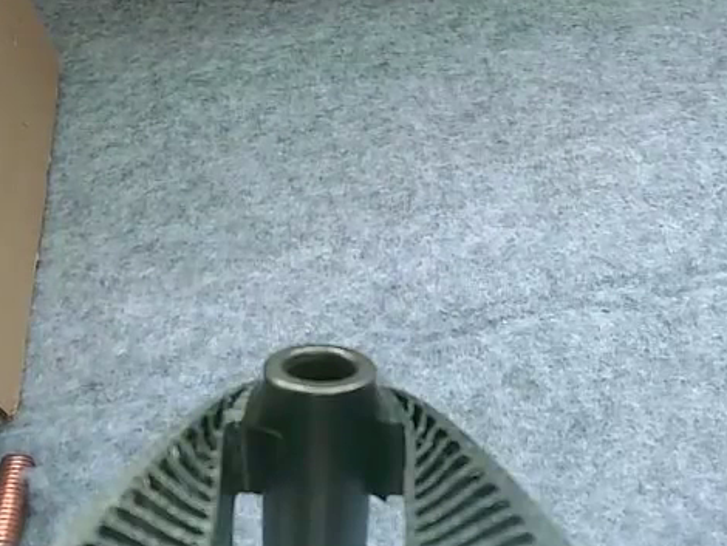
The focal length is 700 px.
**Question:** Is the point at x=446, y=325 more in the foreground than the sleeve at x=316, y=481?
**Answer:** no

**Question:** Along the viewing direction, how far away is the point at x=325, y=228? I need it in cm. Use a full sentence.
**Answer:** From the lens, the point at x=325, y=228 is about 25.8 cm away.

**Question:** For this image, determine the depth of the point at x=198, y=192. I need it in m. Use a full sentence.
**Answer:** Along the camera's viewing axis, the point at x=198, y=192 is 0.274 m out.

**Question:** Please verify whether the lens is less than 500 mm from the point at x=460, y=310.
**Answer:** yes

